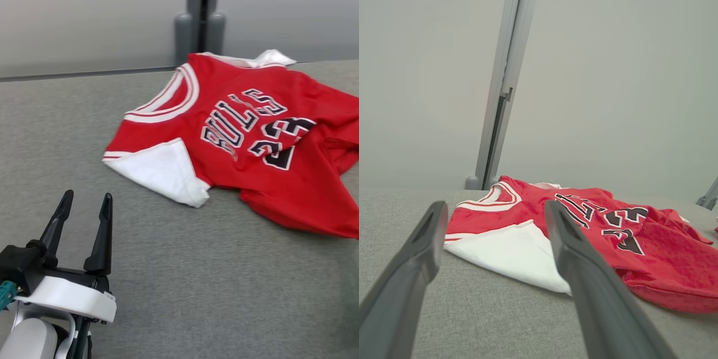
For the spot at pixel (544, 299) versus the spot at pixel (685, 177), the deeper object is the spot at pixel (685, 177).
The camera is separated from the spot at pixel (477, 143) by 0.669 m.
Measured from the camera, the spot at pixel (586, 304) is 0.067 m away.
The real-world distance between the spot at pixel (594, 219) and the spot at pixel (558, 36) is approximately 0.492 m.
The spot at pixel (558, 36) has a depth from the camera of 0.629 m.
